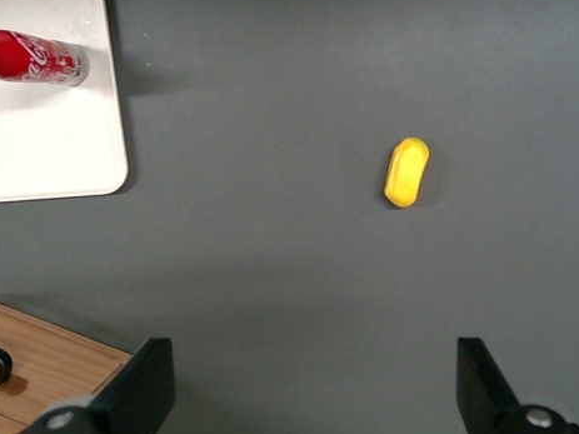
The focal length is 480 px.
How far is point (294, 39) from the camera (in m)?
0.583
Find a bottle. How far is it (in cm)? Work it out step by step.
Location: (13, 55)
Endpoints: (8, 81), (13, 31)
Apparent size = √((13 - 8)² + (81 - 31)²) = 50 px
Real size ≈ 5.1 cm
Depth = focal length × real size / apparent size = 480 × 5.1 / 50 = 49.0 cm
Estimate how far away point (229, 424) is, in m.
0.658
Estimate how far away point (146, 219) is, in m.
0.621
